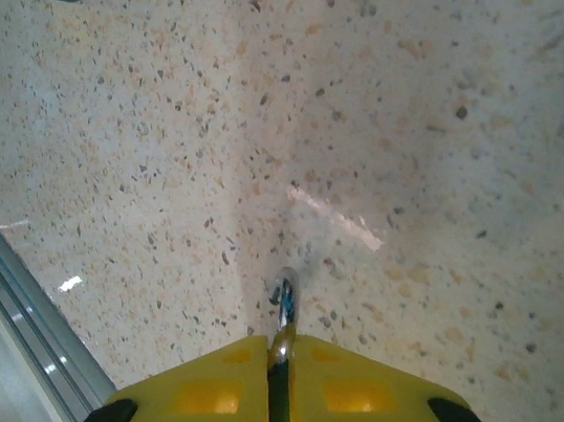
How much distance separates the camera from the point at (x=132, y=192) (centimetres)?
14.7 centimetres
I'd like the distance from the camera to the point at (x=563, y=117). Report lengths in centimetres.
6.3 centimetres
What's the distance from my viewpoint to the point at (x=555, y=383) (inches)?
2.8 inches
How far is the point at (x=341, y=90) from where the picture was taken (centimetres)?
8.6 centimetres
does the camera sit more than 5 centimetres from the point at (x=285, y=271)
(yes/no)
Yes
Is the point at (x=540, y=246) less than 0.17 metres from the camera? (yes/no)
Yes
